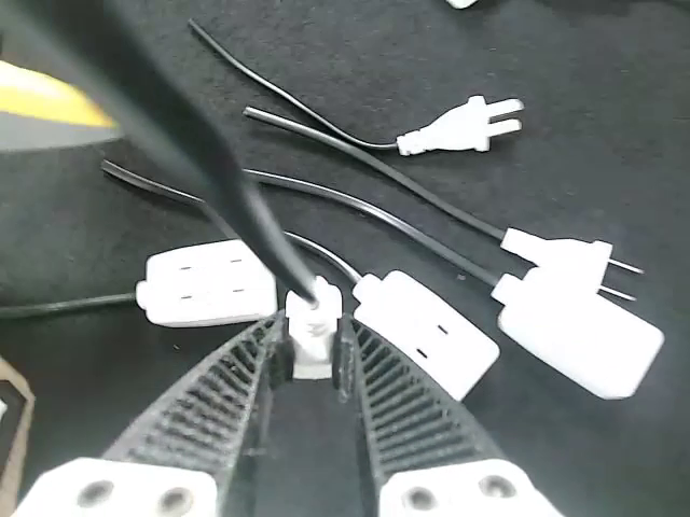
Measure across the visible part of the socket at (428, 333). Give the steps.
Physical size ≈ 5.5 cm
Edge pixels: (362, 280), (481, 375)
Size in the image = sqrt((481 - 362)^2 + (375 - 280)^2) = 152 px
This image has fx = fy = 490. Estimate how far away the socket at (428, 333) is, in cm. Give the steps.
Depth = focal length * physical size / size in the image = 490 * 5.5 / 152 = 17.7 cm
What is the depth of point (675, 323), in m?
0.199
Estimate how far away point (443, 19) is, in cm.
23.5
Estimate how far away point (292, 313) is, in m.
0.123
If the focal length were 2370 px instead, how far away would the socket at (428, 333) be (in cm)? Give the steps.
Depth = focal length * physical size / size in the image = 2370 * 5.5 / 152 = 85.8 cm
